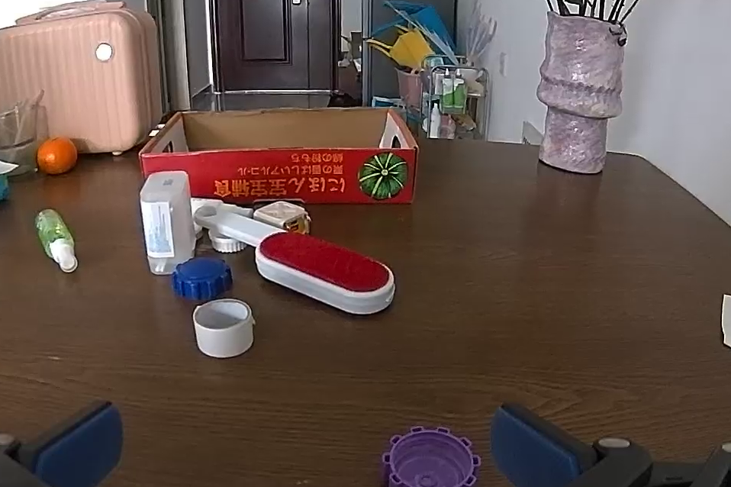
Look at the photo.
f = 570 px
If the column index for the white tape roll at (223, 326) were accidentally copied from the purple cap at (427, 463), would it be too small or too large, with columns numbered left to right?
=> Too large.
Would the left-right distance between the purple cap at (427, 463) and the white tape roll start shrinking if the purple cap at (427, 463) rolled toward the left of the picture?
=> Yes.
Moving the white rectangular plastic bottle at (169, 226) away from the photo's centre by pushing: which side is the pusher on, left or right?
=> Right.
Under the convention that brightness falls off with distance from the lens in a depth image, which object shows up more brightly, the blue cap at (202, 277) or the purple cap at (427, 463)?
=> The purple cap.
